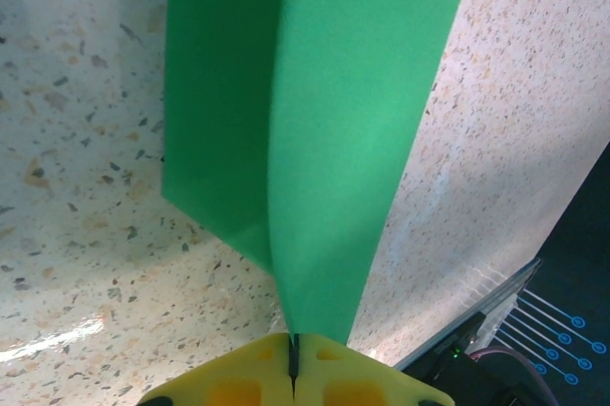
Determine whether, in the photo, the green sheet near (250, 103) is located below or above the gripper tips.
The green sheet near (250, 103) appears above the gripper tips in the photo.

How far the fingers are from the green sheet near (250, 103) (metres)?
That's about 0.058 metres.

